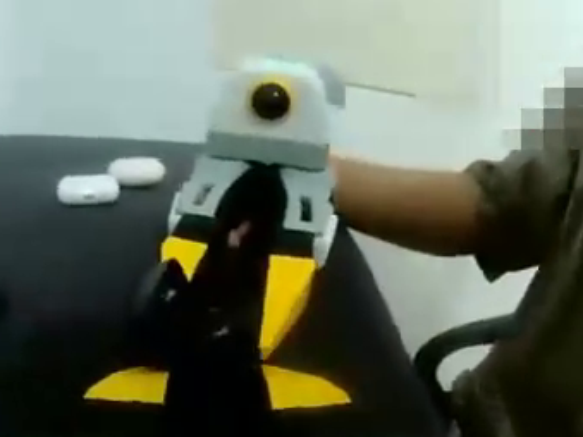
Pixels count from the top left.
Query: How far off is the surface at (461,413) from whoever took this picture (inches)?
Result: 11.8 in
Query: How far is the surface at (272,123) from where the picture was taken (inches)?
Result: 8.3 in
Query: Determine whether the surface at (453,272) or the surface at (102,71) is closer to the camera.
Result: The surface at (102,71)
